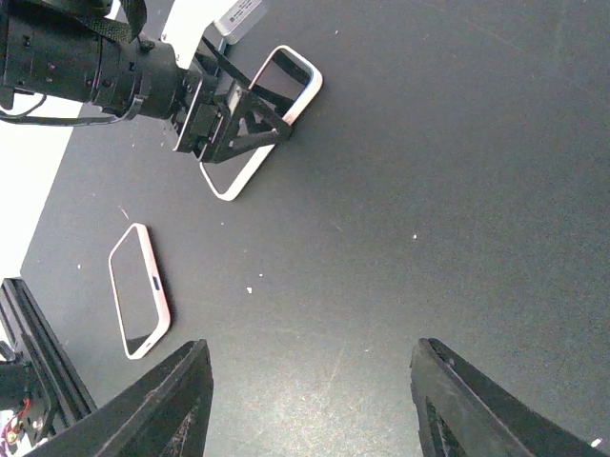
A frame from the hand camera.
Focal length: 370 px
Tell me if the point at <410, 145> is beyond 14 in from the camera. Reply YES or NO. NO
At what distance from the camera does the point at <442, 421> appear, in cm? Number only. 7.7
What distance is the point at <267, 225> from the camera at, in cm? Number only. 33.4
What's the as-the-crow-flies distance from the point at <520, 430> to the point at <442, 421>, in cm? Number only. 2.6
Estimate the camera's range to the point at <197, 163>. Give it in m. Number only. 0.422
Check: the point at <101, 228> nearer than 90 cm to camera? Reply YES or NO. YES
